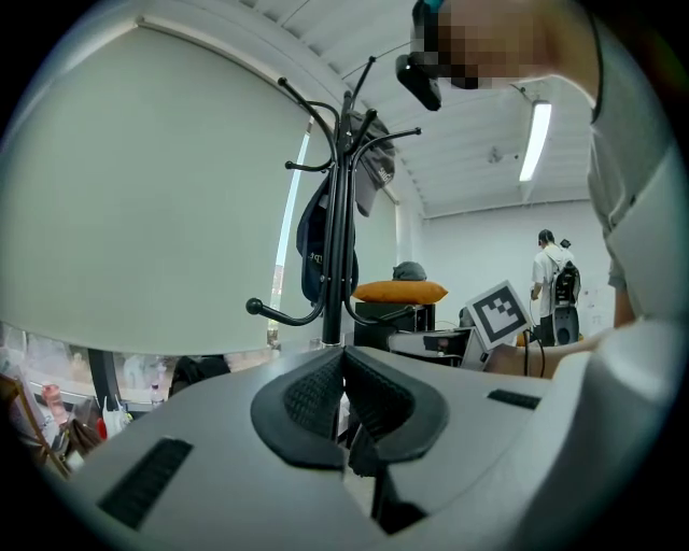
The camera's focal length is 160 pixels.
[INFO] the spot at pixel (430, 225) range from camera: 292 centimeters
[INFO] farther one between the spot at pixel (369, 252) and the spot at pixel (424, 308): The spot at pixel (369, 252)
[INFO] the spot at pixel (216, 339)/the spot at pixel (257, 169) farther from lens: The spot at pixel (257, 169)
